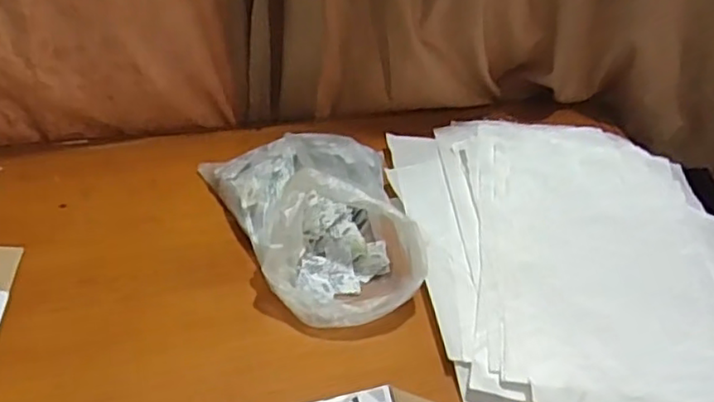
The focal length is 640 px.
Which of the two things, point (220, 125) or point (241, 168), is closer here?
point (241, 168)

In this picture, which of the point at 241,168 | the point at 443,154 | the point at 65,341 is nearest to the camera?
the point at 65,341

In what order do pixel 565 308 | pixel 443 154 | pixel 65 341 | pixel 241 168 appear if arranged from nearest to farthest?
1. pixel 65 341
2. pixel 565 308
3. pixel 241 168
4. pixel 443 154

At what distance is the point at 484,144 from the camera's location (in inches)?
32.18

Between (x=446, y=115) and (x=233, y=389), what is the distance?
482 mm

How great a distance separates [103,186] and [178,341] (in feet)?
0.776

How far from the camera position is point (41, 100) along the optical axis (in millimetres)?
720

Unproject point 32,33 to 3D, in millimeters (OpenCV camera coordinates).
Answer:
(-339, -175, 652)

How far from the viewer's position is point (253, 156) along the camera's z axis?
0.739 metres

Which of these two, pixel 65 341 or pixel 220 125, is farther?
pixel 220 125

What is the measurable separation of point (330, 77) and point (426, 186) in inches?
8.02

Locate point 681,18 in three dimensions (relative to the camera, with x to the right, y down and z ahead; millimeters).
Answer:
(415, -234, 839)

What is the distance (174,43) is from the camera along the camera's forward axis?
72.6 centimetres

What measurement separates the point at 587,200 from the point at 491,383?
28.3cm

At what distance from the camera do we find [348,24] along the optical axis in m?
0.794

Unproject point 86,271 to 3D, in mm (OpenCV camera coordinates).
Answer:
(-277, 72, 644)

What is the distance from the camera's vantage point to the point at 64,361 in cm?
57.1

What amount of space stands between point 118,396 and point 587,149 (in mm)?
616

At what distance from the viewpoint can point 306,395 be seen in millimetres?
601

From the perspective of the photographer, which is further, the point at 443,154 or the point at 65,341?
the point at 443,154

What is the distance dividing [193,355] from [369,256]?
0.210m

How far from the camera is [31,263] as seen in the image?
64.2 cm

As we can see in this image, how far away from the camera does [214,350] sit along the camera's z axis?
60.7 centimetres
